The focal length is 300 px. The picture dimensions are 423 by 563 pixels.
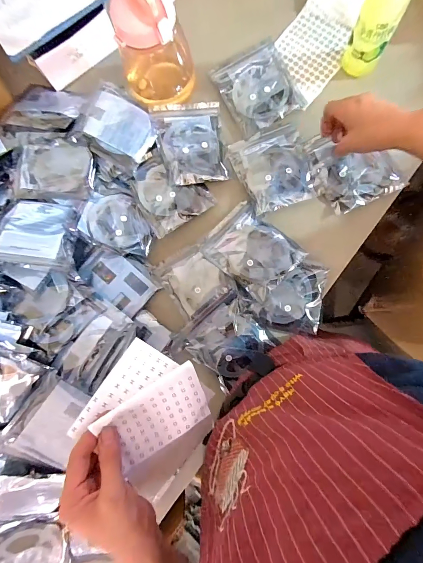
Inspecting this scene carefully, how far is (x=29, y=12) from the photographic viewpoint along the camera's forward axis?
21.31 inches

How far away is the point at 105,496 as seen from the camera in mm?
275

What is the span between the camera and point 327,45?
56.5cm

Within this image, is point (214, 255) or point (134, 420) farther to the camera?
point (214, 255)

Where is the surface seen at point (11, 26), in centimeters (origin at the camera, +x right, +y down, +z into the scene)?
(-35.8, -45.6, 53.9)

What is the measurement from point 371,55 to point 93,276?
59.6 cm

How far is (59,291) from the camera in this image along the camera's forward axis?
465 mm

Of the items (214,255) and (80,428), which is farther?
(214,255)

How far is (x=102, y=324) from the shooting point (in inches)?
18.25

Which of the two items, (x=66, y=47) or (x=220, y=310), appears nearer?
(x=220, y=310)

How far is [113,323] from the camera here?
1.543 ft

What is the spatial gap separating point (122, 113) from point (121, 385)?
0.457m

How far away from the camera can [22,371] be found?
42.1 cm

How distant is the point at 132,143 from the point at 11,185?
0.221 meters

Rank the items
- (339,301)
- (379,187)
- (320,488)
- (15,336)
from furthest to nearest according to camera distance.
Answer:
(339,301), (379,187), (15,336), (320,488)

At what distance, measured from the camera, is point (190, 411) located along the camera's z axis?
35.2 centimetres

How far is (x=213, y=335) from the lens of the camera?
0.491 metres

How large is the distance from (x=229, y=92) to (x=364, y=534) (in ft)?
2.058

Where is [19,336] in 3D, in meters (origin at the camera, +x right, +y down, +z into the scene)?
(-0.287, 0.083, 0.436)

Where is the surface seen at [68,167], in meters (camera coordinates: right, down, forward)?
(-0.248, -0.198, 0.518)

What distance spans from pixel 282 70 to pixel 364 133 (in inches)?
9.93

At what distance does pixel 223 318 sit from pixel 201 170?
26.4 cm

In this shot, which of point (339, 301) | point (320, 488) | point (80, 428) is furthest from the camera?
point (339, 301)
